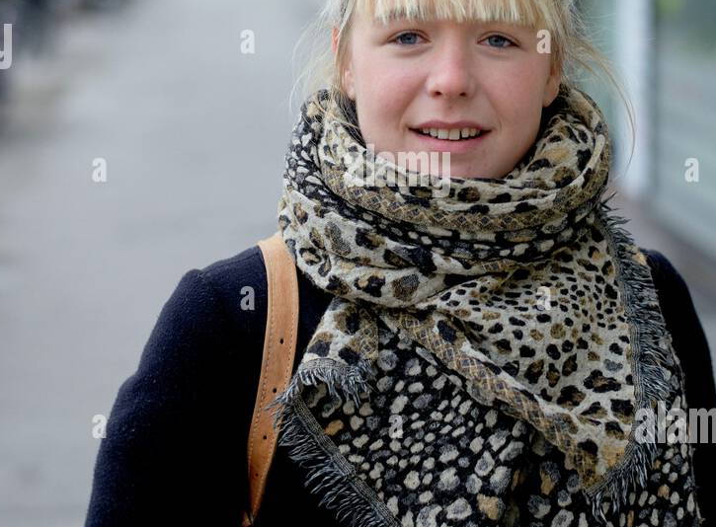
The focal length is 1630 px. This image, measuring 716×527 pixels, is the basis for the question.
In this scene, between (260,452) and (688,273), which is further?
(688,273)

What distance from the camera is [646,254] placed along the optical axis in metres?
2.13

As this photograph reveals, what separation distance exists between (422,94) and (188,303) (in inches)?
14.4

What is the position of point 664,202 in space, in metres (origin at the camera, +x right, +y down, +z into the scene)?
(1.90, -0.38, 10.06)

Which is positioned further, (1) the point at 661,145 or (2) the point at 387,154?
(1) the point at 661,145

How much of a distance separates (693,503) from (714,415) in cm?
21

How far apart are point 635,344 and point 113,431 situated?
24.9 inches

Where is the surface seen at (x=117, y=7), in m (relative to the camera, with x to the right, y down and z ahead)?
(-5.31, -5.65, 35.87)

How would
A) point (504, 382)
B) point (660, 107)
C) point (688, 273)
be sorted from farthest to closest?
point (660, 107), point (688, 273), point (504, 382)

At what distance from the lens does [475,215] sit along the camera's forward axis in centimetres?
186

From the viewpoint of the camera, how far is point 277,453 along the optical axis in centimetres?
190

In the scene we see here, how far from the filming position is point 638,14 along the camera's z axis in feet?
35.7

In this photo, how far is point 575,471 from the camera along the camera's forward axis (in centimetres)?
189

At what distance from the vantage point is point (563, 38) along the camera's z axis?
1973 millimetres

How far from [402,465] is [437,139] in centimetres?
38

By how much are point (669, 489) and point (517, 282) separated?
0.32m

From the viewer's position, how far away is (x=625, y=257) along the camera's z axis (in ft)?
6.71

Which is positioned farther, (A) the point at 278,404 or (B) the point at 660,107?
(B) the point at 660,107

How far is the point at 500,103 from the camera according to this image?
6.25 feet

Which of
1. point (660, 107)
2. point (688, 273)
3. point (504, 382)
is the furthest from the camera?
point (660, 107)

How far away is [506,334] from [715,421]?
460mm

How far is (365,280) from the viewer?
1.86 metres

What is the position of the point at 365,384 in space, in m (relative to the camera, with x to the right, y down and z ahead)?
(0.01, 0.14, 1.84)
